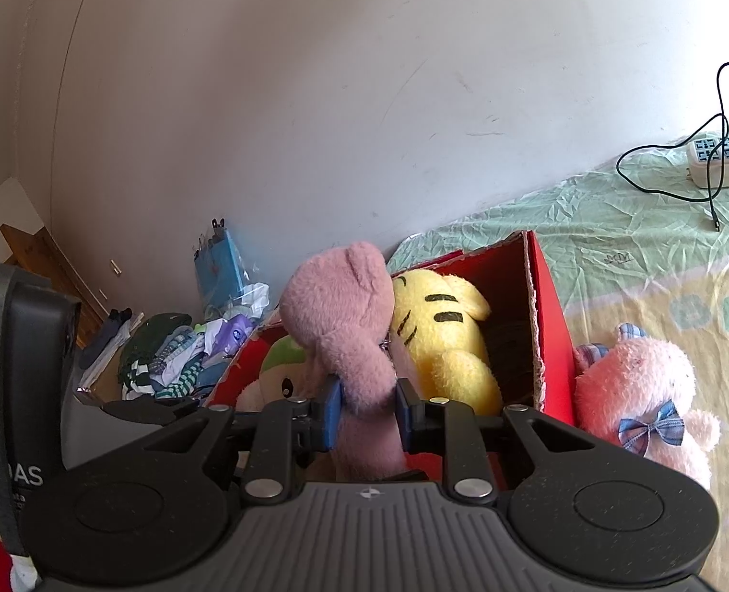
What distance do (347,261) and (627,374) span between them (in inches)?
6.31

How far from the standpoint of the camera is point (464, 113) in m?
0.52

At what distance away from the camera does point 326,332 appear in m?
0.17

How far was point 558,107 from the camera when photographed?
0.44 m

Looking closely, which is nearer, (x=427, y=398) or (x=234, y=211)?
(x=427, y=398)

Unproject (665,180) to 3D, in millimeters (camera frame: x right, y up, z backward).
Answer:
(399, 155, -330)

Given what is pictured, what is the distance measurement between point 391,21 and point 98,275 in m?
2.04

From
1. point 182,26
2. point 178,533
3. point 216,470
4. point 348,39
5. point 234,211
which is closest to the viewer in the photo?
point 178,533

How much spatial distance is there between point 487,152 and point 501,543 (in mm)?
602

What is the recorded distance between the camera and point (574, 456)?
0.194ft

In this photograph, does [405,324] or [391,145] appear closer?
[405,324]

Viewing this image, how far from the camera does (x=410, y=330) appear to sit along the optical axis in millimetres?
180

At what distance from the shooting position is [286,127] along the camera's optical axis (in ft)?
2.17

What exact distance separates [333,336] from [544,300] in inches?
4.19

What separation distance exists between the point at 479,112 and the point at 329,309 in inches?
19.47

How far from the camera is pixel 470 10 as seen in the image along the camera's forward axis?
1.292 ft

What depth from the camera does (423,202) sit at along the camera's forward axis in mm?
655

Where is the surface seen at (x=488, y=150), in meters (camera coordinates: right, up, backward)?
(0.207, 0.244, -0.539)

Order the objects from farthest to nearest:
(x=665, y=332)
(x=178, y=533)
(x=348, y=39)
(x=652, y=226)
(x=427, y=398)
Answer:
(x=348, y=39) > (x=652, y=226) > (x=665, y=332) > (x=427, y=398) > (x=178, y=533)

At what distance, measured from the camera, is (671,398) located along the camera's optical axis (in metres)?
0.13

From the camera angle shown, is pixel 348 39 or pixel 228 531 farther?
pixel 348 39

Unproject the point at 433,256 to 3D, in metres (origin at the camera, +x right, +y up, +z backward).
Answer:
(0.113, 0.065, -0.578)

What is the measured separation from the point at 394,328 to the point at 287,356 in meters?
0.10
